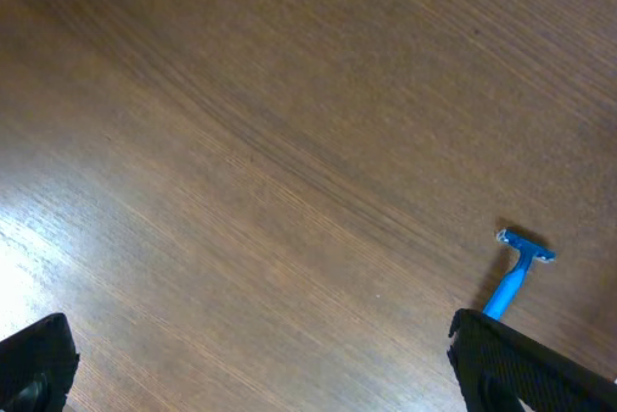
What distance lies between the blue razor and the tips of the gripper? Measure in cm. Format: JSON
Answer: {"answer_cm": 30}
